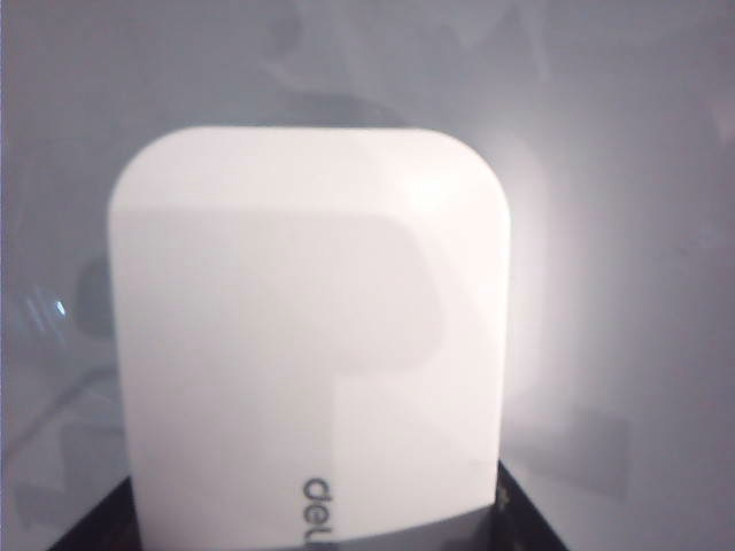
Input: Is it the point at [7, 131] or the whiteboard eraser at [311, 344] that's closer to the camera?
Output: The whiteboard eraser at [311, 344] is closer.
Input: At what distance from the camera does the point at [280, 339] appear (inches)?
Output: Estimated at 3.4 in.
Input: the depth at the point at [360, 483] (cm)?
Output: The camera is 9.1 cm from the point at [360, 483].
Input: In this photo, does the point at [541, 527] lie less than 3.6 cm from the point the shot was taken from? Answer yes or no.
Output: no
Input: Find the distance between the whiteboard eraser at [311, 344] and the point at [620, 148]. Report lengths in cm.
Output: I'd say 15.1 cm.
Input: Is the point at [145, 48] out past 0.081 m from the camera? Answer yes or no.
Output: yes
